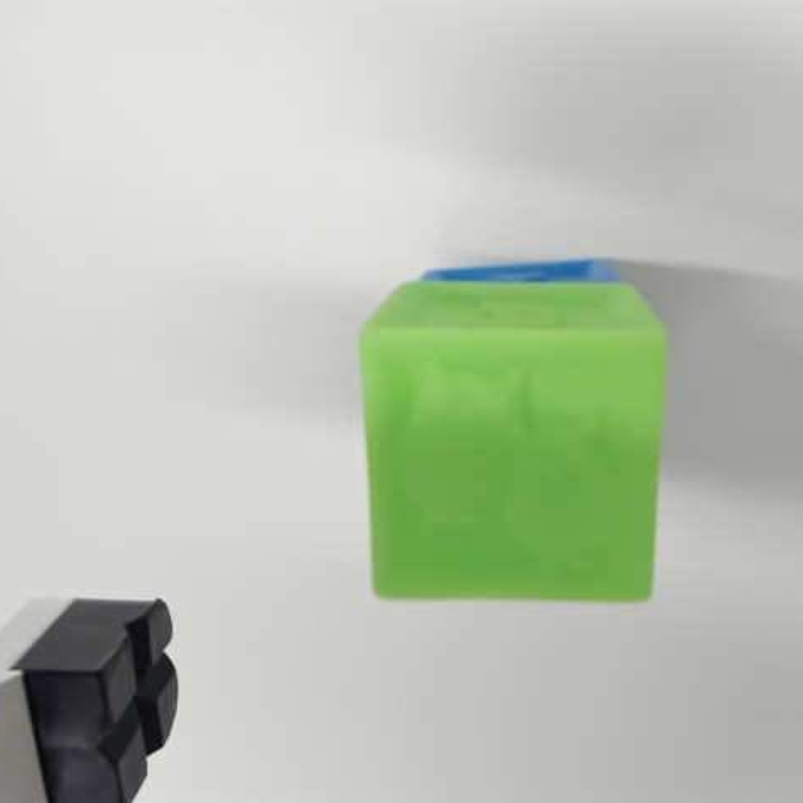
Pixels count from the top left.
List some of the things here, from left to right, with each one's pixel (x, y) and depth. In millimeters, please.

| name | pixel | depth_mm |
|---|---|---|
| green cube | [514, 430] | 153 |
| blue block | [591, 270] | 241 |

